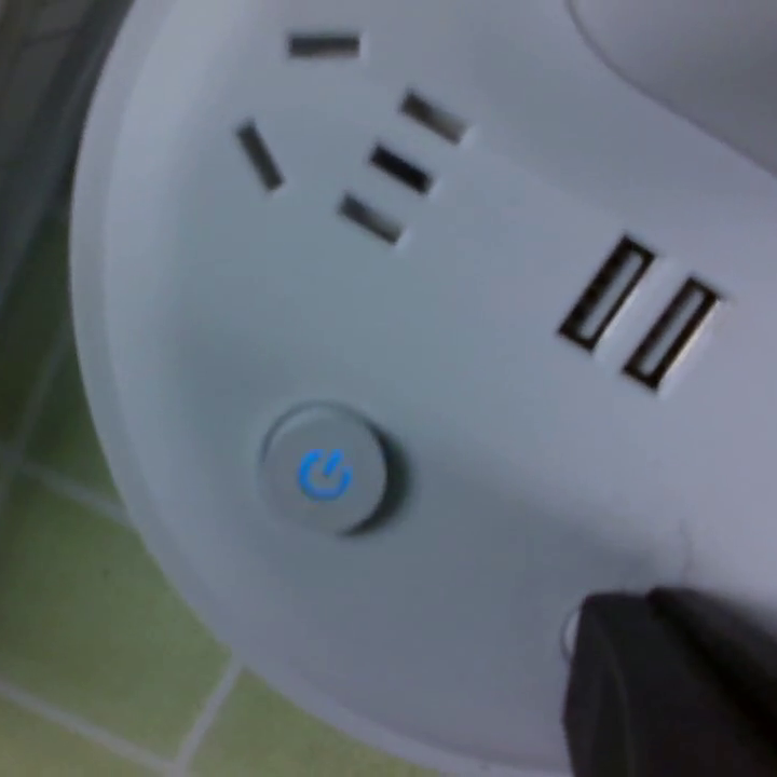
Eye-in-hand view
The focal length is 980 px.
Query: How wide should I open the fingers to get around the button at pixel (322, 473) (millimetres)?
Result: ~15mm
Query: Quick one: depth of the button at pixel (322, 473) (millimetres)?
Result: ~118mm
